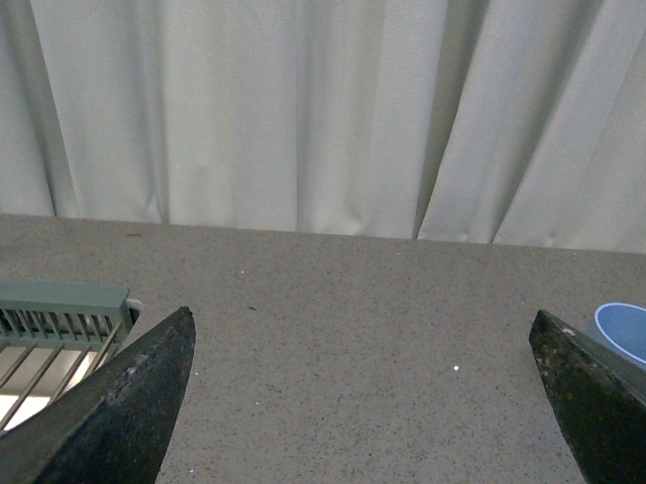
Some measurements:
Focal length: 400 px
- I'm trying to figure out if the spot at (x=257, y=362) or the spot at (x=203, y=206) is closer to the camera. Which?
- Pretty sure it's the spot at (x=257, y=362).
- I'm checking: the spot at (x=266, y=336) further than 80 centimeters from the camera?
- No
- Report the depth value at the spot at (x=377, y=61).
- I'd say 51.5 centimeters.
